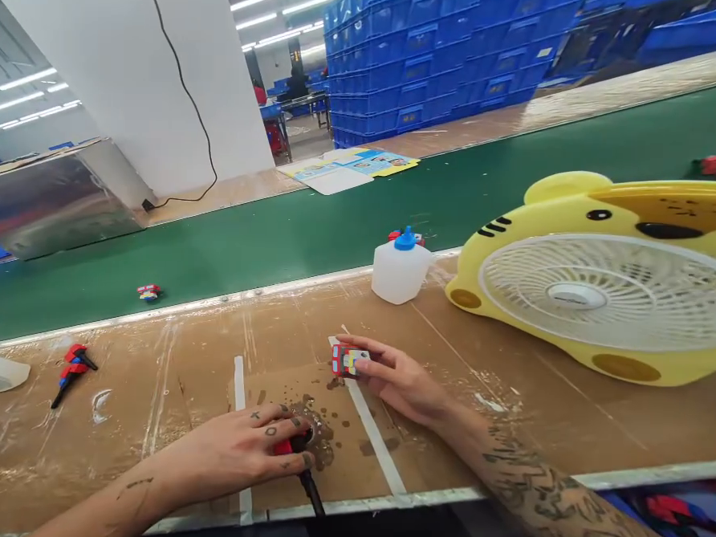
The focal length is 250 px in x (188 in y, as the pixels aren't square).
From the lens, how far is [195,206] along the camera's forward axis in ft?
2.970

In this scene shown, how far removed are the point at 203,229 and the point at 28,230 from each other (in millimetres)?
873

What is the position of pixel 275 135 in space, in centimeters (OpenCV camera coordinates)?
(-106.6, -241.3, 324.9)

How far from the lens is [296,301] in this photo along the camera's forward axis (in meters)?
0.521

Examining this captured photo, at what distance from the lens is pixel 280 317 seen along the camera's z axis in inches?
19.05

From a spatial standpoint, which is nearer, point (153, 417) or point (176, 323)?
point (153, 417)

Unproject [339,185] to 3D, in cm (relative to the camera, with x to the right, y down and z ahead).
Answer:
(-7.0, -40.7, 97.8)

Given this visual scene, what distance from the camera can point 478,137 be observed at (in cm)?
121.4

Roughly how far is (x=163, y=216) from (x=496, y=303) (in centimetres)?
112.0

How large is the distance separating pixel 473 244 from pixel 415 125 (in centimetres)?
135.0

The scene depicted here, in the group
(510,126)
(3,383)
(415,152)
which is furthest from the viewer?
(510,126)

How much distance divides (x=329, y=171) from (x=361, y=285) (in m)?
0.779

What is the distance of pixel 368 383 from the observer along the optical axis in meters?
0.384

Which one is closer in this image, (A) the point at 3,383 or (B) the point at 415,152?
(A) the point at 3,383

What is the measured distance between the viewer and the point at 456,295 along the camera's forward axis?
511mm

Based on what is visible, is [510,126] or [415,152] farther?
[510,126]

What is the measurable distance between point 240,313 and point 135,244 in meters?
0.655

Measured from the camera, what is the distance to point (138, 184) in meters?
0.875

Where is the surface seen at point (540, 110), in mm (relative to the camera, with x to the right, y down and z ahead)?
(700, -880, 1418)

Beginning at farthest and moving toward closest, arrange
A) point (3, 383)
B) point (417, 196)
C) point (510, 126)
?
point (510, 126)
point (417, 196)
point (3, 383)

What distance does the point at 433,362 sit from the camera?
0.449 m

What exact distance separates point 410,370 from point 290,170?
1136mm

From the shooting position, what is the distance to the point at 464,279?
480 millimetres
